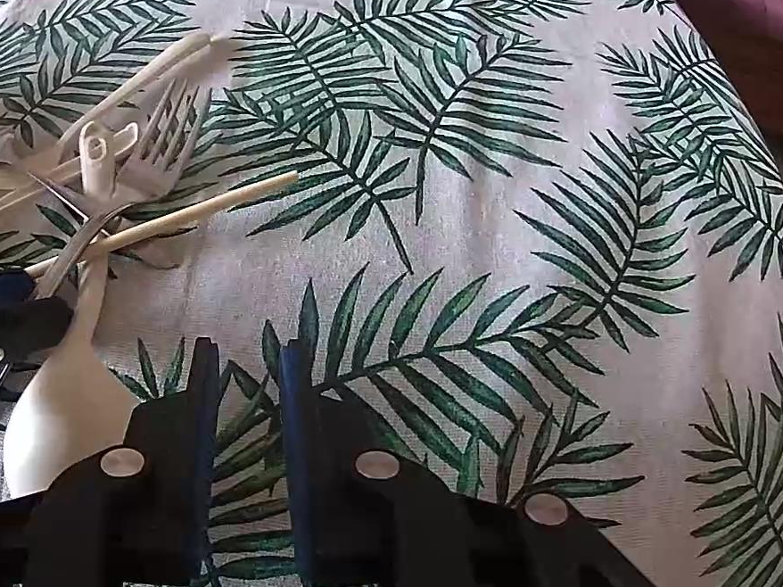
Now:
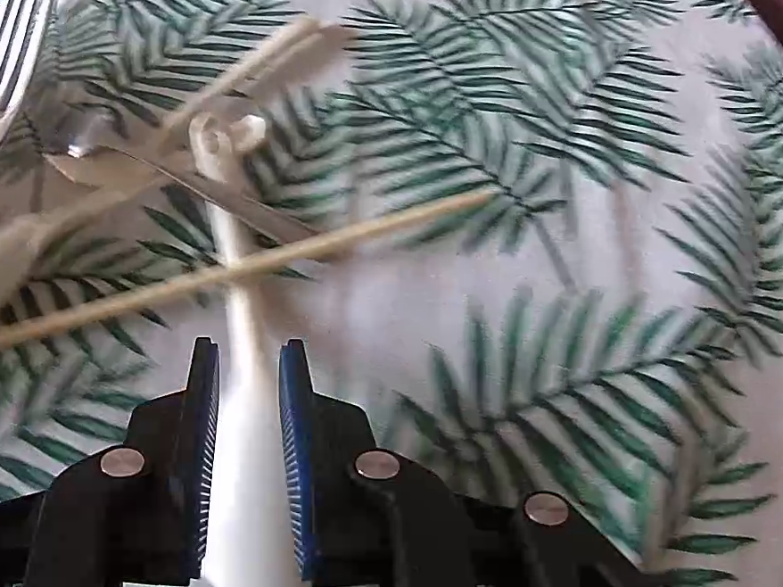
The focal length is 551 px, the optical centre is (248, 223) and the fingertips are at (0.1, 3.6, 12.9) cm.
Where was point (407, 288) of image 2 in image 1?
[250, 270]
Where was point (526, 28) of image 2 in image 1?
[409, 30]
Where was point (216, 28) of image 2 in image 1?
[121, 46]
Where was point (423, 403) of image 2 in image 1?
[254, 372]
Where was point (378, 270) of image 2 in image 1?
[224, 254]
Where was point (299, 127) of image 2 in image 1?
[178, 131]
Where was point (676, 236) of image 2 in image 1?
[536, 218]
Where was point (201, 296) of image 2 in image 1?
[73, 279]
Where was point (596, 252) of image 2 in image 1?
[441, 235]
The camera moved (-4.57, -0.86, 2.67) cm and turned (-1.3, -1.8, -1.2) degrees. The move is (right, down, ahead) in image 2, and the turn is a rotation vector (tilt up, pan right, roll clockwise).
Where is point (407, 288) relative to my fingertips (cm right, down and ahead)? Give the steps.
In image 1: (250, 270)
Lens distortion: small
Without the rotation = (250, 270) rotated by (1.3, 1.8, 1.2) degrees = (266, 258)
Shift in x = 266 − 407 = -141 px
Pixels from centre = 266 − 248 = 18 px
Depth = (focal length × move right − pixels from centre × move ahead) / shift = (551 × (-4.57) − 18 × 2.67) / (-141) = (-2518.07 − 48.06) / (-141) = -2566.13 / (-141) = 18.2 cm
Right of the camera ≈ 5.5 cm
Down from the camera ≈ 2.2 cm
Offset = (right, down, depth) − fingertips = (5.5, 2.2, 18.2) − (0.1, 3.6, 12.9) = (5.4, -1.4, 5.3) cm
Between the fingers? no
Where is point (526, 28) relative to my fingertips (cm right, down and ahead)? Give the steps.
In image 1: (409, 30)
Lens distortion: too large to triangulate
Estimated depth ≈ 24.8 cm
Right of the camera ≈ 14.5 cm
Down from the camera ≈ -10.1 cm
Offset = (right, down, depth) − fingertips = (14.5, -10.1, 24.8) − (0.1, 3.6, 12.9) = (14.4, -13.7, 11.9) cm
Between the fingers? no
